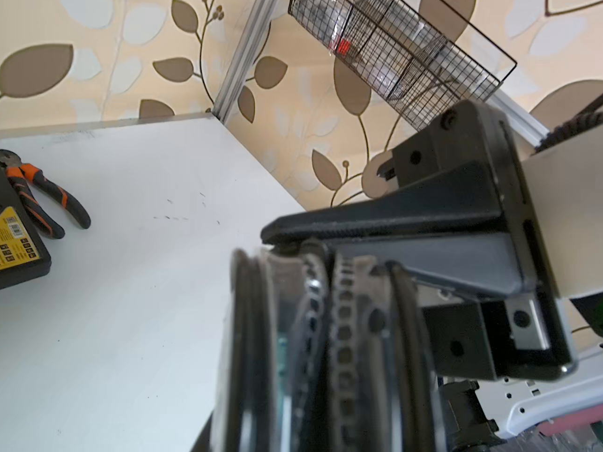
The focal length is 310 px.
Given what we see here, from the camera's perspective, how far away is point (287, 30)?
729mm

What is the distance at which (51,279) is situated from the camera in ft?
1.216

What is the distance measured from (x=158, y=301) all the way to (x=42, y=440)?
6.81 inches

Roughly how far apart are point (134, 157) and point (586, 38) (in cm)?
76.7

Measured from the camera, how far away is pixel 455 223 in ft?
0.372

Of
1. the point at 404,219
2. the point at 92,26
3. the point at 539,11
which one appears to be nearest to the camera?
the point at 404,219

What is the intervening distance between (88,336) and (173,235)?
0.189 meters

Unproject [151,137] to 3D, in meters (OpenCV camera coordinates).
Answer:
(-0.306, -0.168, 0.631)

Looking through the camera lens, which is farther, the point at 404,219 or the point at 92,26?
the point at 92,26

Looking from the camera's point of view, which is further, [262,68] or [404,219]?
[262,68]

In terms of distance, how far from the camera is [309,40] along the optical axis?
0.712 metres

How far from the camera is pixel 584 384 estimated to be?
36.6 centimetres

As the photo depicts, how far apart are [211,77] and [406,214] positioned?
2.537ft

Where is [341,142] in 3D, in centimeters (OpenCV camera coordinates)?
(9.4, -18.4, 74.6)

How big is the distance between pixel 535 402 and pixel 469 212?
0.417 m

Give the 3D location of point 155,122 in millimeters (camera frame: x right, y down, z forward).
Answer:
(-312, -205, 664)

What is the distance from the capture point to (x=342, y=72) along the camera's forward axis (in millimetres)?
698

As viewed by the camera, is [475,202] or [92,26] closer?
[475,202]

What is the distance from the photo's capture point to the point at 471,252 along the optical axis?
10.9 cm

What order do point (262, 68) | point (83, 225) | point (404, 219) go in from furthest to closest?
point (262, 68) → point (83, 225) → point (404, 219)

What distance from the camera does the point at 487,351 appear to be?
4.93 inches

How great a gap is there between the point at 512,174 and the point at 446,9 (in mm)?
590

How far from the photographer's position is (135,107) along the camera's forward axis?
64.4cm
